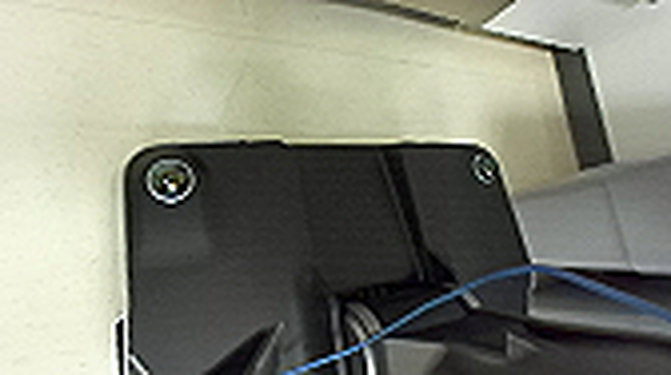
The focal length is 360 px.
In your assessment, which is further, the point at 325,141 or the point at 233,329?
the point at 325,141

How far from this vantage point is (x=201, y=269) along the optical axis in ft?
1.468

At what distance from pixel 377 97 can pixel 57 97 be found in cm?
71.1

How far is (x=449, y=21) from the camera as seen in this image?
3.887ft

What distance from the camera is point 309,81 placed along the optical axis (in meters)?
0.910

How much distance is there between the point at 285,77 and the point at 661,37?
1.130 meters

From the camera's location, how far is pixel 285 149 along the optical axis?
52.8 centimetres

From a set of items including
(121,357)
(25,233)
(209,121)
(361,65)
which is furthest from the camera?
(361,65)

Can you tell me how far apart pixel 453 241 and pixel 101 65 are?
0.740 m

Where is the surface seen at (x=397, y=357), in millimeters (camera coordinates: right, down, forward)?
(62, 170, 363)

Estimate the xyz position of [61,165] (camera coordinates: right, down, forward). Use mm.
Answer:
(-491, -39, 651)

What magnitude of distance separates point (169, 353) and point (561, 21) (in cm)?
132.0

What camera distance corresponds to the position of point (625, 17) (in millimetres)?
1122

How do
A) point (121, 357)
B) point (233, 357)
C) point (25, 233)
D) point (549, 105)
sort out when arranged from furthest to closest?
point (549, 105), point (25, 233), point (121, 357), point (233, 357)

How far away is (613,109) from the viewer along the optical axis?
1.204 m

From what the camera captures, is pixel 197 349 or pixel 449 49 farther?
pixel 449 49

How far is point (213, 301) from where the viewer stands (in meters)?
0.442

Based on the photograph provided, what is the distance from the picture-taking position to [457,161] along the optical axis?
2.194 ft

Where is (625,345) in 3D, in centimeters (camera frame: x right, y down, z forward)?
(18.2, 9.9, 22.8)

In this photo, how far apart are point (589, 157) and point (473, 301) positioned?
1.108 meters

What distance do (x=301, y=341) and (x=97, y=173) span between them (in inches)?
19.79

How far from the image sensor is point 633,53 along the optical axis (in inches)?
45.09

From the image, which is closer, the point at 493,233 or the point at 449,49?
the point at 493,233
